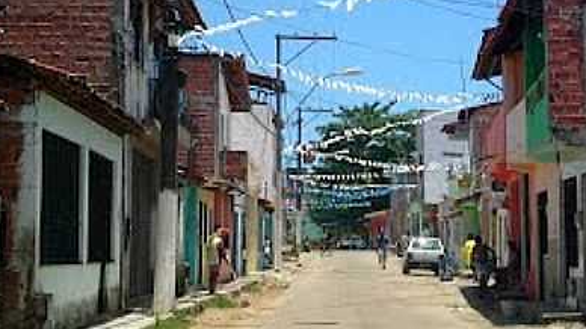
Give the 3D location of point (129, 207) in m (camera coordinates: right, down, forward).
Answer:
(-3.13, 0.83, 22.66)

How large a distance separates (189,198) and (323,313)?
9554 mm

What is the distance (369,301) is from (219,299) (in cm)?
419

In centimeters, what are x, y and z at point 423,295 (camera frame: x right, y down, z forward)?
(384, 384, 3392)

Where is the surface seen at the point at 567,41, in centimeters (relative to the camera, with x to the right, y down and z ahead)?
(497, -224, 2074)

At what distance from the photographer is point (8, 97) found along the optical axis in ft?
48.5

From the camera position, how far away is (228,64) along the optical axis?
42054mm

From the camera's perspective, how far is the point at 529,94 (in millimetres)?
23739

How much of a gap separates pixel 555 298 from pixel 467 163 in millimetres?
40178

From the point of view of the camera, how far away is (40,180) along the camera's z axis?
15.3 meters

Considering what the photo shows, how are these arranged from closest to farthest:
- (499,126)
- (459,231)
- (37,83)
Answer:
(37,83) < (499,126) < (459,231)

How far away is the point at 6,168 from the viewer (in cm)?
1490

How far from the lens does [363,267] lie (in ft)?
193

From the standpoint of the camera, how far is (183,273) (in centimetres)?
2969

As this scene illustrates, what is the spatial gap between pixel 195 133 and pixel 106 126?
1852 cm

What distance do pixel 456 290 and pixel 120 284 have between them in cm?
1754

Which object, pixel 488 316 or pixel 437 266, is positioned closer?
pixel 488 316

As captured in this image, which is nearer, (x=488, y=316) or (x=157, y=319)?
(x=157, y=319)

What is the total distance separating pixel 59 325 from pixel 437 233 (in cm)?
5882

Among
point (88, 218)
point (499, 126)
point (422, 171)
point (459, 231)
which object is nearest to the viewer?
point (88, 218)

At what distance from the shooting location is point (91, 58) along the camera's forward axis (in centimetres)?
2074

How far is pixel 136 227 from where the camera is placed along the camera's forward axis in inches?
997

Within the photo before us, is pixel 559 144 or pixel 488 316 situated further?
pixel 488 316
